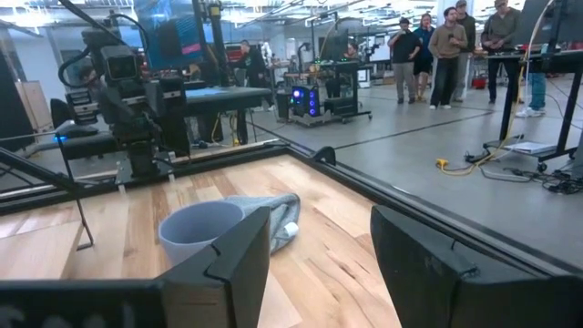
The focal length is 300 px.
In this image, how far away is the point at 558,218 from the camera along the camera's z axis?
6.407 ft

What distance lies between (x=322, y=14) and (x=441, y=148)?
3136mm

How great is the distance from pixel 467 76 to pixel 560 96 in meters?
1.53

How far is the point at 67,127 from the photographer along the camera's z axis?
989 mm

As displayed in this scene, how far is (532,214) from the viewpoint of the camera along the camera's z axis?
6.600 ft

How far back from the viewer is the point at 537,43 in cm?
242.8

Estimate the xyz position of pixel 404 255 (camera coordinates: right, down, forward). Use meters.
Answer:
(0.030, 0.024, 0.080)

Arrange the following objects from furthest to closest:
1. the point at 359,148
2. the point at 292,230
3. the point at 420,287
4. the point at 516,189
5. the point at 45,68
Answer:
the point at 45,68, the point at 359,148, the point at 516,189, the point at 292,230, the point at 420,287

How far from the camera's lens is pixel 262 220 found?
0.301ft

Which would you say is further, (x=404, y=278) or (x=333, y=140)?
(x=333, y=140)

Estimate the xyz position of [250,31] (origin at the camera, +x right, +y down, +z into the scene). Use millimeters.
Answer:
(-705, -2238, 4920)

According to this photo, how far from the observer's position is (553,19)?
2315 mm

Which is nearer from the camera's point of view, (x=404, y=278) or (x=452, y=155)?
(x=404, y=278)

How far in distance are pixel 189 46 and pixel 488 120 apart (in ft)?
14.76

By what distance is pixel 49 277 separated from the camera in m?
0.32

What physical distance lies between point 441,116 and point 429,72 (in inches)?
28.50

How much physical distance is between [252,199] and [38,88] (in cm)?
483.6

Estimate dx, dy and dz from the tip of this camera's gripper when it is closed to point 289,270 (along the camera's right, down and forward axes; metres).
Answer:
(-0.014, 0.114, 0.265)

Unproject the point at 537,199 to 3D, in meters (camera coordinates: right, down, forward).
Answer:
(1.839, 0.259, 2.188)

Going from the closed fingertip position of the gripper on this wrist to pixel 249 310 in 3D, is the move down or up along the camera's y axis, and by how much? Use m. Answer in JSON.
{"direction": "down", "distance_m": 0.018}

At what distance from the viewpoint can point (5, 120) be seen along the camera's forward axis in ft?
9.71

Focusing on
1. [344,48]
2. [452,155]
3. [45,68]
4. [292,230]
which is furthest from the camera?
[344,48]

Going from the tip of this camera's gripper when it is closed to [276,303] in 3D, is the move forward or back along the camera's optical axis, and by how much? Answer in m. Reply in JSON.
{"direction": "forward", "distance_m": 0.214}

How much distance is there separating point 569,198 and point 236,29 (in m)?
4.73

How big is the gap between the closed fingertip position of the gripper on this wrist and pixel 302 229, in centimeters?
36.2

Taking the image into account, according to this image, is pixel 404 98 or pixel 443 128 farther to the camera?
pixel 404 98

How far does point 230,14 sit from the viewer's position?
476.7 cm
